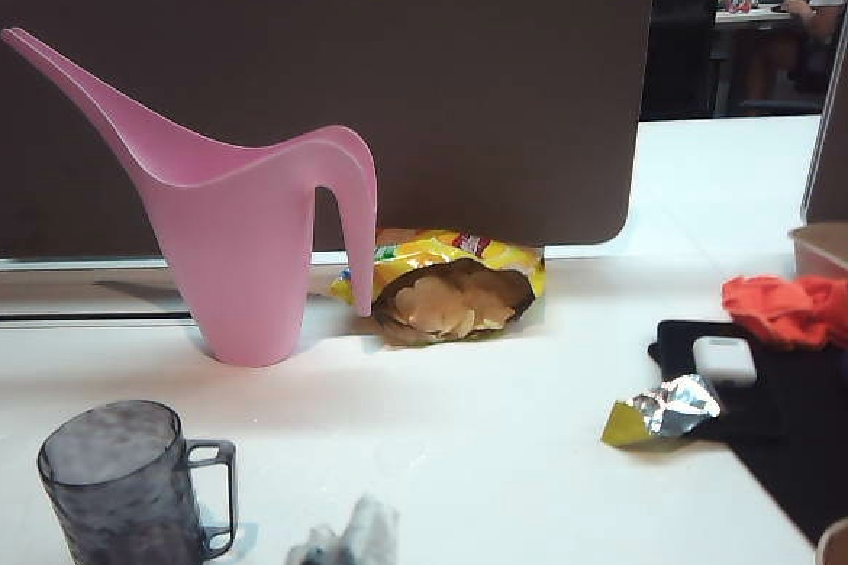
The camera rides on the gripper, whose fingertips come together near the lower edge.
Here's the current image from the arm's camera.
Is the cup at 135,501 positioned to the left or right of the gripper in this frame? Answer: left
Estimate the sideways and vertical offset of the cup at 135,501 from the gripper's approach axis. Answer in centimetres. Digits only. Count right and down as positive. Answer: (-13.4, 19.6)
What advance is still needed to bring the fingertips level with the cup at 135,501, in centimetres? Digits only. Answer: 18.5
